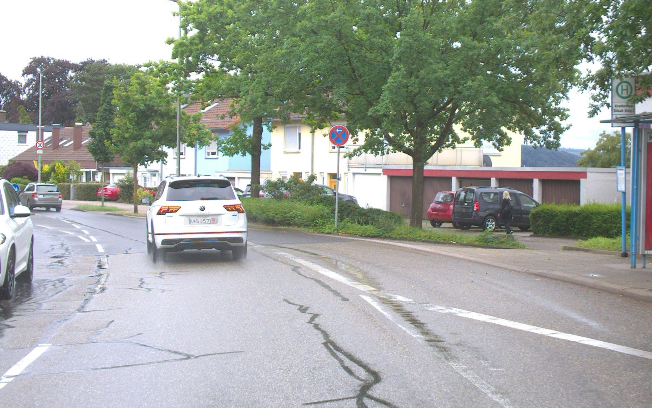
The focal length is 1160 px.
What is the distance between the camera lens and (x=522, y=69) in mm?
32645

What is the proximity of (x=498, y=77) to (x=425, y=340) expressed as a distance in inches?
873

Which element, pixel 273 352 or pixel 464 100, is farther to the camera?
pixel 464 100

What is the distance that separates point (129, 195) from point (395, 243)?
4978 cm

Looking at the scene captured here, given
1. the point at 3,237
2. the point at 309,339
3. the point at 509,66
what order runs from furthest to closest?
the point at 509,66 > the point at 3,237 > the point at 309,339

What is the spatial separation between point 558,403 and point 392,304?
671cm

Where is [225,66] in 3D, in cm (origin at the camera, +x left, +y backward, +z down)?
(368, -4382, -499)

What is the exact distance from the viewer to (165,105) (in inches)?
2126

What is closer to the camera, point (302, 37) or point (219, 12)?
point (302, 37)

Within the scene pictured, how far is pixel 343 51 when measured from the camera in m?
33.7

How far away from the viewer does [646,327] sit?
11815mm

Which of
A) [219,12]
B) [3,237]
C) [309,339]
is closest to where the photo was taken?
[309,339]

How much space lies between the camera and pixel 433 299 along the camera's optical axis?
1488cm

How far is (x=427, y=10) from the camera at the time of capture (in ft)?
113

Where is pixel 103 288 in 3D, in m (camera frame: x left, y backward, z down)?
(3.34, -17.67, 1.33)

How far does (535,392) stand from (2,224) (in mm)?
9569

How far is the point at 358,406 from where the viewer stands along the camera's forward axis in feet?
26.3

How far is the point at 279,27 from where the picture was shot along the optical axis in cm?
4094

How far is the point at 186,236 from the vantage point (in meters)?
21.2

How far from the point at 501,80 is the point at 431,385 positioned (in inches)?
979

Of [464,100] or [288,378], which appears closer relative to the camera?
[288,378]

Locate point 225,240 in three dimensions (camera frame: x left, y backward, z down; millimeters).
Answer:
(1783, -21168, 738)

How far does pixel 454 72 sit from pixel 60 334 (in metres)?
19.5
